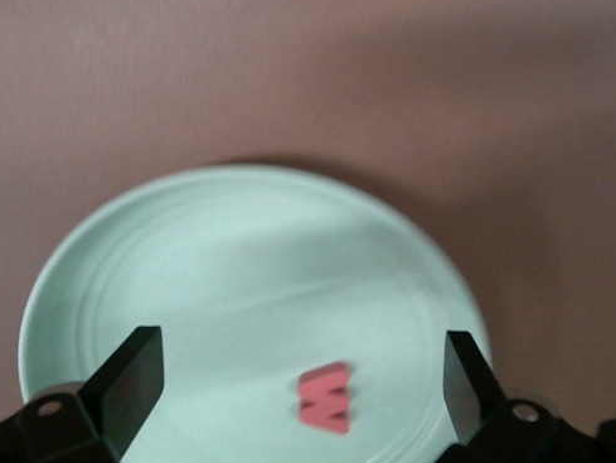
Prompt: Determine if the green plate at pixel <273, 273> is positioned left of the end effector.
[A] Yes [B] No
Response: A

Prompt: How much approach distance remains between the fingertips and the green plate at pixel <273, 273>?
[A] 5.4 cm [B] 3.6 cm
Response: A

